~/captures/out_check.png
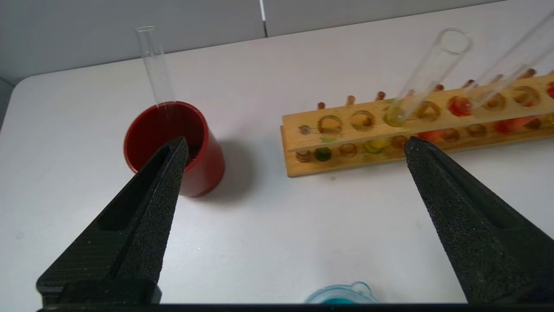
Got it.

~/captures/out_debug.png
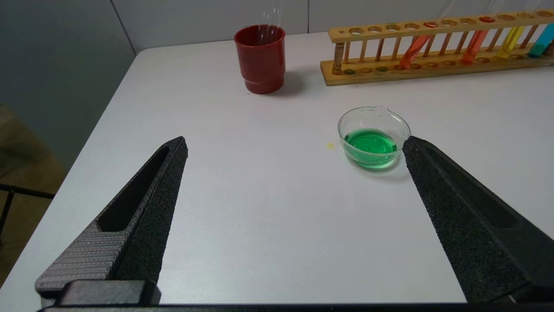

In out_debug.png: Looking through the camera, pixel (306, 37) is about 606 mm away.
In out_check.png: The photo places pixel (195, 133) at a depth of 317 mm.
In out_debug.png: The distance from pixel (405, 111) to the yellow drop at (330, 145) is 139 mm.
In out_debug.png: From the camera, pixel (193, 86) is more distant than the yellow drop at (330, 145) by 119 mm.
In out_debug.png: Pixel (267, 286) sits 269 mm from the camera.
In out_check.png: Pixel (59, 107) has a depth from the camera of 400 mm.
